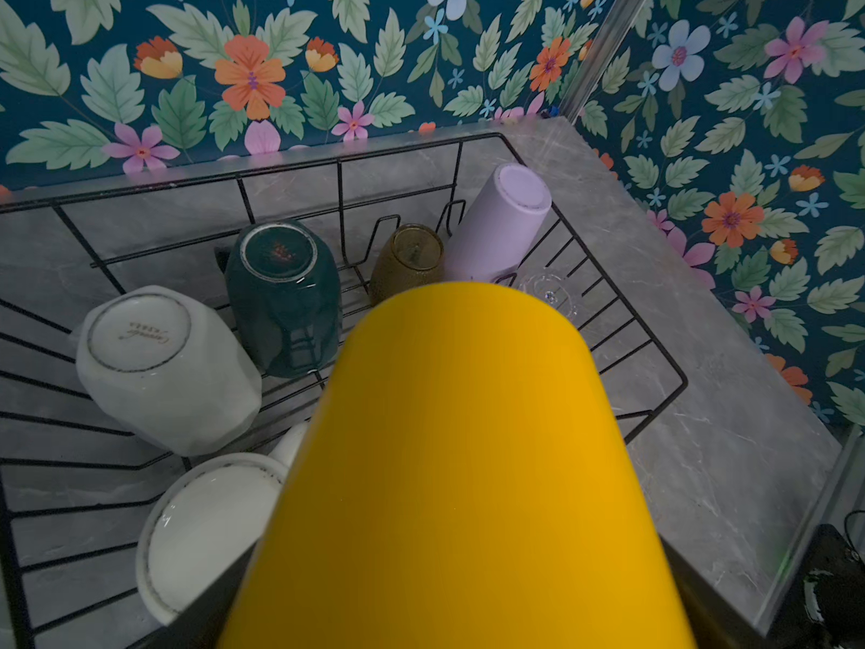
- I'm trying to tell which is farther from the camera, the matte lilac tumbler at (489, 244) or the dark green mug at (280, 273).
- The matte lilac tumbler lies farther out.
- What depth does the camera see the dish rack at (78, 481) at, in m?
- Its depth is about 0.267 metres.
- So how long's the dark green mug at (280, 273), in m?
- Maybe 0.122 metres.
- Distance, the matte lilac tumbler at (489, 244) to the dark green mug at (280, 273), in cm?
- Approximately 18.7 centimetres.
